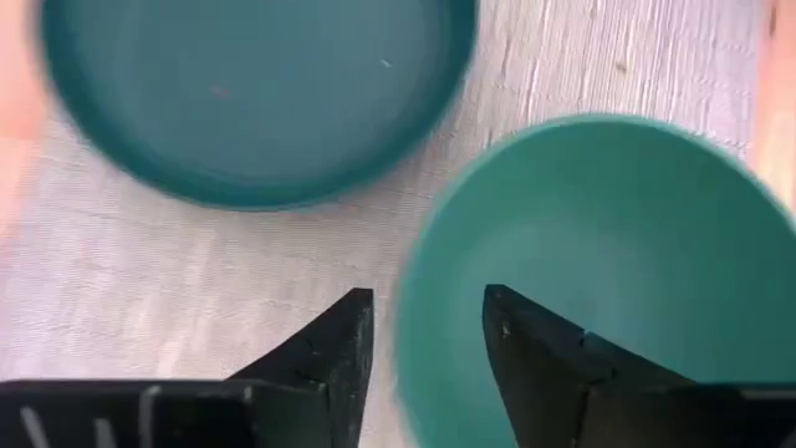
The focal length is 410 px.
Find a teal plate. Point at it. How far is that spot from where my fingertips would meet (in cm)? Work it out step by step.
Where the fingertips would meet: at (433, 297), depth ≈ 10.9 cm
Teal plate: at (255, 101), depth ≈ 21.4 cm
Ahead = object depth − fingertip depth = 21.4 − 10.9 = 10.5 cm
Right of the fingertips ≈ -8.3 cm
Down from the fingertips ≈ -8.5 cm
Total distance = √(ahead² + right² + down²) = √(10.5² + (-8.3)² + (-8.5)²) = 15.9 cm
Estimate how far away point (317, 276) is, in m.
0.207
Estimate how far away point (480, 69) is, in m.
0.230
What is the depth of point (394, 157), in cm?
20.8
